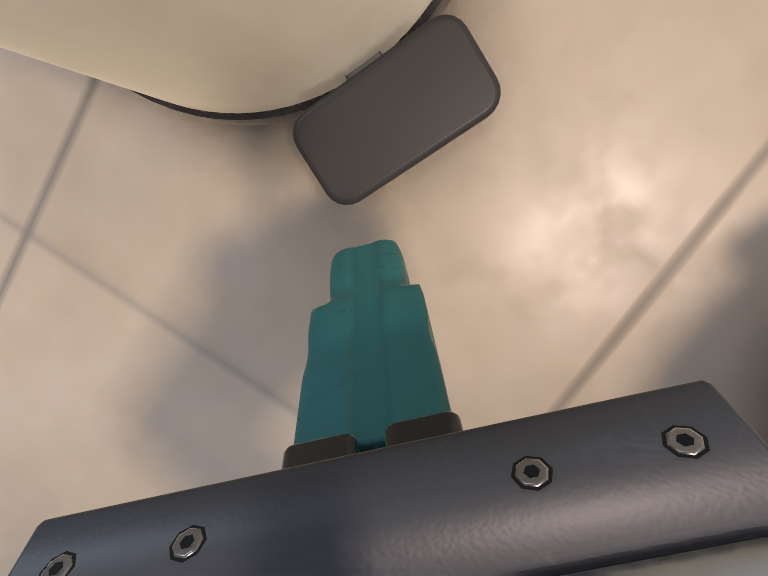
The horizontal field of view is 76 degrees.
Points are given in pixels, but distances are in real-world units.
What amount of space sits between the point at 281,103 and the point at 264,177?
0.055 meters

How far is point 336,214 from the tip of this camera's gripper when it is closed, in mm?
140

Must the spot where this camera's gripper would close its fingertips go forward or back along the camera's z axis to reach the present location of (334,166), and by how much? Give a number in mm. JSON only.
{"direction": "forward", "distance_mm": 83}

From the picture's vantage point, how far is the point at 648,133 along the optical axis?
0.841 feet

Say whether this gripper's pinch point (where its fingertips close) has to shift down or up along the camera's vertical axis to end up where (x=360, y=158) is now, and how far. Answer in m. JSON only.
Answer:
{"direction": "up", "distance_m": 0.060}

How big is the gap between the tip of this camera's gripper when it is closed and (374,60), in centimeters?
12.6

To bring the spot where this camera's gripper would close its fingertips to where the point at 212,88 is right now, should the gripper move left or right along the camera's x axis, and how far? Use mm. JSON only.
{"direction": "left", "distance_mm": 66}

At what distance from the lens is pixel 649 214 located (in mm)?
263

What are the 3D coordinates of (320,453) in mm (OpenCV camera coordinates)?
(-10, 27, 80)

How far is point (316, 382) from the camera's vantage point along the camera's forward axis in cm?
9.7

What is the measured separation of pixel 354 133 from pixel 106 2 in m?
0.128

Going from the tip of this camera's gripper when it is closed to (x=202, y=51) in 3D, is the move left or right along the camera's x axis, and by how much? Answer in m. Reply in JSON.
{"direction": "left", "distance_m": 0.055}

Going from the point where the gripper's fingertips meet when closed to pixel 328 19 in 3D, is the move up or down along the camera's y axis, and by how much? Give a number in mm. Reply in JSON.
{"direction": "up", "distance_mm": 91}

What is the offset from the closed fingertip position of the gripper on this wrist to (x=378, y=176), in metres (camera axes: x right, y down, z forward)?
(0.000, -0.051, 0.082)

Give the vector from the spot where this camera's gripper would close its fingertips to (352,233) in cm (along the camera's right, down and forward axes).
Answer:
(-1.5, -3.0, 13.2)

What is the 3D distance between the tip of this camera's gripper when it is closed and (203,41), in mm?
89

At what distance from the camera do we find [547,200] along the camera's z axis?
0.269m

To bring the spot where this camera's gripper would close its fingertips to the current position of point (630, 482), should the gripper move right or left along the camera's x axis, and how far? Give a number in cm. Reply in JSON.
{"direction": "right", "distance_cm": 3.0}

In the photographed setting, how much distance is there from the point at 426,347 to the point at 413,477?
1.51 inches

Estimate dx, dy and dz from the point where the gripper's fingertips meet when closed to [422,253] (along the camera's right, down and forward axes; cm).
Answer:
(2.5, -1.8, 12.9)
